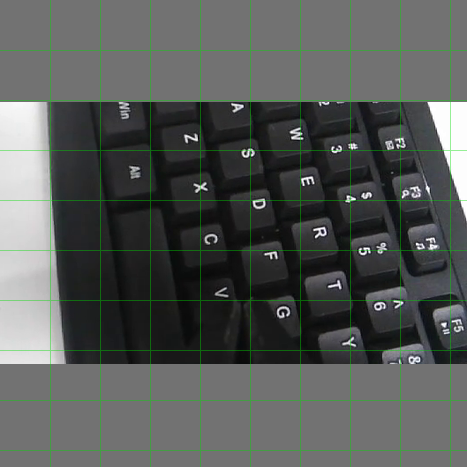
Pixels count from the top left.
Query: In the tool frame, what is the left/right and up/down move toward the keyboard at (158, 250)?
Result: 0.027 m left; 0.016 m up.
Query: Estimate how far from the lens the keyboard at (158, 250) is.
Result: ~0.146 m.
